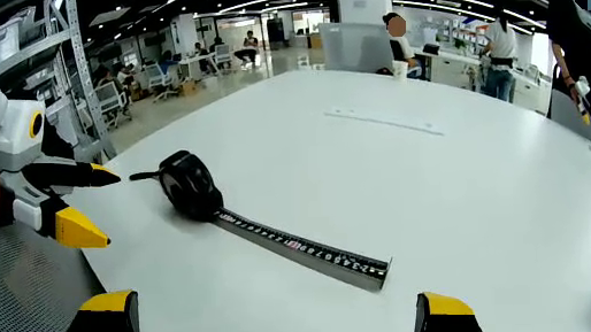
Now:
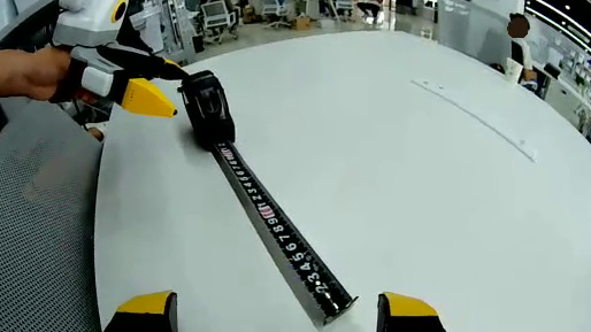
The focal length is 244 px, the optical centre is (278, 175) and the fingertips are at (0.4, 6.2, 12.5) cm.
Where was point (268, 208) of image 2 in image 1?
[293, 242]
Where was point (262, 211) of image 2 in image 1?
[292, 246]
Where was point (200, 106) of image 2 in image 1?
[193, 183]
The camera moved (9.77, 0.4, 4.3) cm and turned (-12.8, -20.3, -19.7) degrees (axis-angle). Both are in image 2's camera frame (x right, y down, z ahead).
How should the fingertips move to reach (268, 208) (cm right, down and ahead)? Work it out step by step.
Same point in image 1: (293, 242)
Lens distortion: small
With the camera's turn undone = (293, 242) rotated by (12.8, 20.3, 19.7) degrees = (366, 206)
Parallax in x = 366 - 268 = 98 px
Pixels from centre = 366 - 278 = 88 px
Depth = (focal length * move right - pixels from centre * move ahead) / parallax = (244 * 9.77 - 88 * 4.3) / 98 = (2383.88 - 378.4) / 98 = 2005.48 / 98 = 20.5 cm
Right of the camera = (x - centre x) * depth / focal length = (268 - 278) * 20.5 / 244 = -0.8 cm
Down from the camera = (y - centre y) * depth / focal length = (208 - 175) * 20.5 / 244 = 2.8 cm
Offset = (right, down, depth) - fingertips = (-0.8, 2.8, 20.5) - (0.4, 6.2, 12.5) = (-1.2, -3.4, 8.0) cm
Between the fingers? no
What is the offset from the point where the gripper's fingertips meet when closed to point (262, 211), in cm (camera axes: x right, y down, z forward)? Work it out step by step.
Same point in image 1: (292, 246)
Lens distortion: small
With the camera's turn undone = (292, 246) rotated by (12.8, 20.3, 19.7) degrees = (363, 209)
Parallax in x = 363 - 262 = 101 px
Pixels from centre = 363 - 278 = 85 px
Depth = (focal length * move right - pixels from centre * move ahead) / parallax = (244 * 9.77 - 85 * 4.3) / 101 = (2383.88 - 365.5) / 101 = 2018.38 / 101 = 20.0 cm
Right of the camera = (x - centre x) * depth / focal length = (262 - 278) * 20.0 / 244 = -1.3 cm
Down from the camera = (y - centre y) * depth / focal length = (211 - 175) * 20.0 / 244 = 3.0 cm
Offset = (right, down, depth) - fingertips = (-1.3, 3.0, 20.0) - (0.4, 6.2, 12.5) = (-1.7, -3.2, 7.5) cm
Between the fingers? no
